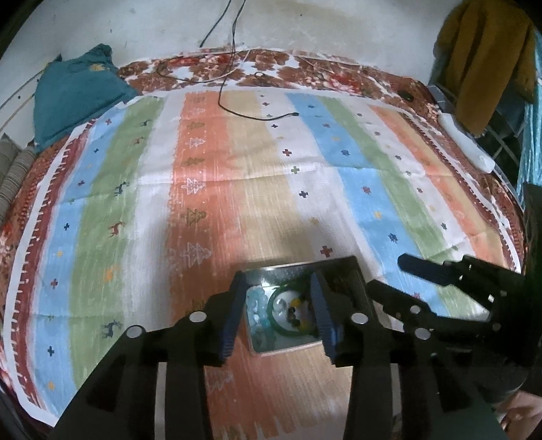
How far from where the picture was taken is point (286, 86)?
66.4cm

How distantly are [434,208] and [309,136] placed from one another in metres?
0.355

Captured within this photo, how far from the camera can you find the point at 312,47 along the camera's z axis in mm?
775

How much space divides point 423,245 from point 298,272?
282mm

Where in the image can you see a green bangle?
[292,311]

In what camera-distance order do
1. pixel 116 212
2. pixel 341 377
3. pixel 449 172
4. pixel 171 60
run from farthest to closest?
pixel 171 60 → pixel 449 172 → pixel 116 212 → pixel 341 377

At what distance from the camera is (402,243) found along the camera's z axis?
13.43 inches

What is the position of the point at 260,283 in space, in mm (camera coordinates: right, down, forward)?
(-14, 77, 257)

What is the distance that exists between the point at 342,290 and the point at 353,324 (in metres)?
0.207

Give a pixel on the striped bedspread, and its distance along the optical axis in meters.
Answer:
(239, 189), 0.364 meters

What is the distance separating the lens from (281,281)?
0.854 ft

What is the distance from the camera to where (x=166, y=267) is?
0.260m

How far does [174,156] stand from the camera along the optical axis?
38.8cm

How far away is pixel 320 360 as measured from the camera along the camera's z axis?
0.714 feet

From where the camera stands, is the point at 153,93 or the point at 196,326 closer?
the point at 196,326

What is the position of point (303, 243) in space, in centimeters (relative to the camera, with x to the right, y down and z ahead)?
(4.8, 3.5, 32.1)

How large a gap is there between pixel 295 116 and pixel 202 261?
44.8 cm

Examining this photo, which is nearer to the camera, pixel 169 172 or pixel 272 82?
pixel 169 172

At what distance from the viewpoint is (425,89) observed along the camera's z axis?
820 millimetres
